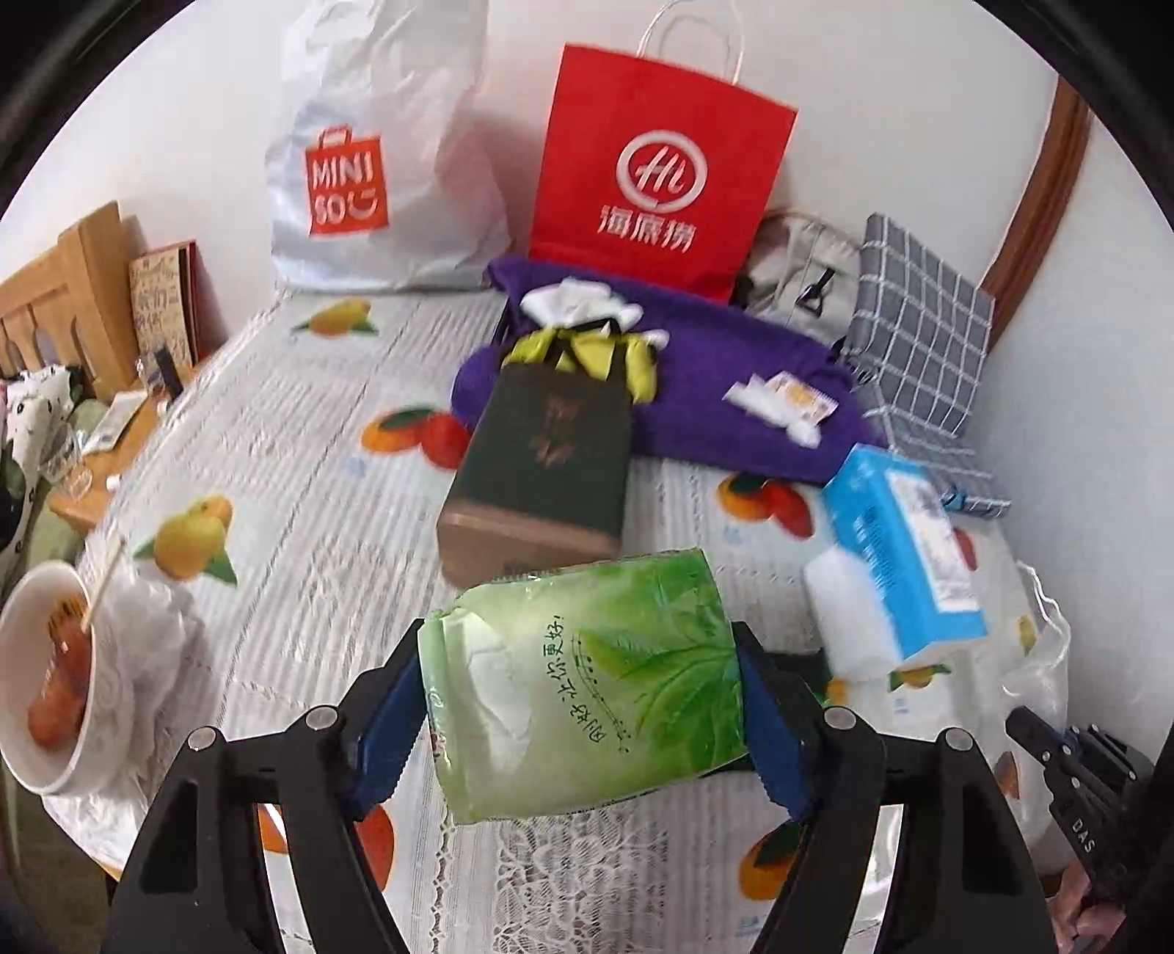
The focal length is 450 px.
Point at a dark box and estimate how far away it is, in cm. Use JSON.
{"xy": [544, 463], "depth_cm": 20.4}
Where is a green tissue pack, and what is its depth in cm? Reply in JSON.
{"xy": [588, 683], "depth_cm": 9.1}
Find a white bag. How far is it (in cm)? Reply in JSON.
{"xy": [382, 147], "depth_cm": 24.0}
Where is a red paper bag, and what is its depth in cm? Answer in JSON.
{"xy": [654, 169], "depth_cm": 33.2}
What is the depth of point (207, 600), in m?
0.18
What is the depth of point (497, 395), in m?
0.23
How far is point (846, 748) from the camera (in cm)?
6.2
